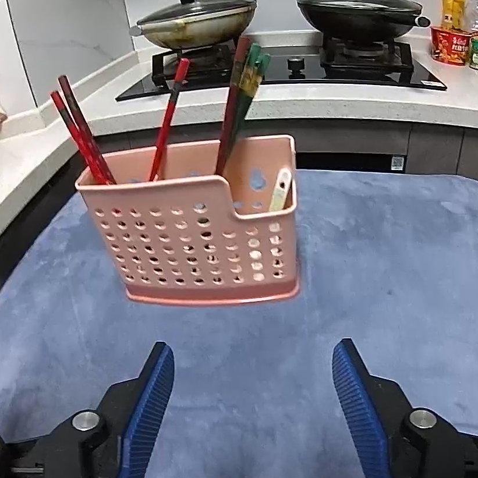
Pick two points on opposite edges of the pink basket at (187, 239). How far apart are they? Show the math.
Real size ≈ 15.8 cm
Edge pixels: (183, 143), (195, 304)
Apparent size = √((195 - 183)² + (304 - 143)²) = 161 px
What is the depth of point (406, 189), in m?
0.466
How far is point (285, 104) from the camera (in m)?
0.625
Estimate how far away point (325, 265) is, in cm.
38.2
